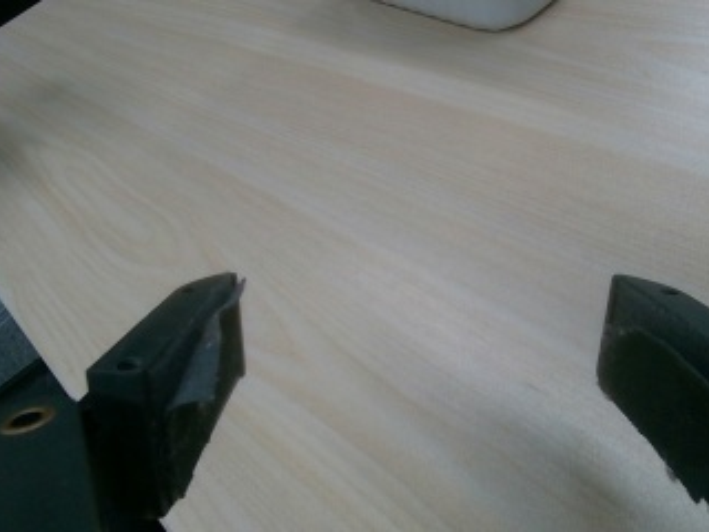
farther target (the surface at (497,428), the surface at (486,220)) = The surface at (486,220).
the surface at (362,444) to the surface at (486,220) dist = 0.089 metres.
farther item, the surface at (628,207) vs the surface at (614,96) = The surface at (614,96).
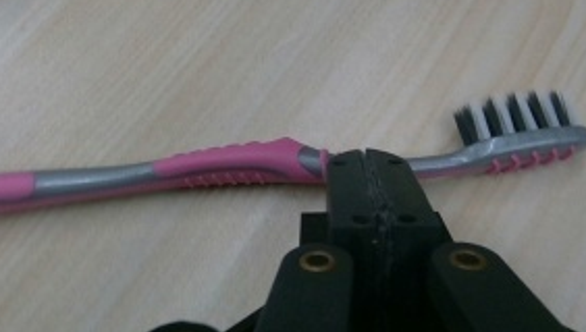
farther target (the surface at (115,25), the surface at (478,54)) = The surface at (115,25).
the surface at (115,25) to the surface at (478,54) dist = 0.112 metres.
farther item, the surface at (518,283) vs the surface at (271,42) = The surface at (271,42).
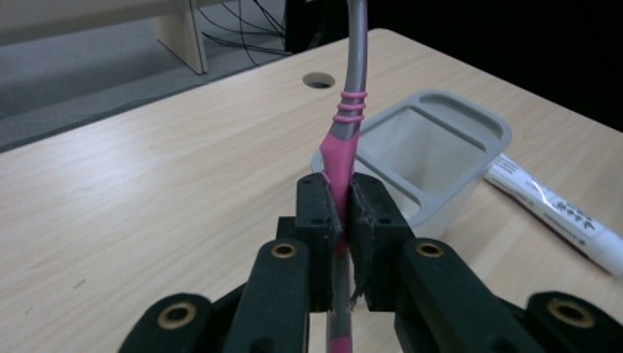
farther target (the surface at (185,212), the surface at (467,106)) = The surface at (185,212).
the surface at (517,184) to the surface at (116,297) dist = 0.376 metres.
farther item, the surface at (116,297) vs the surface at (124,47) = The surface at (124,47).
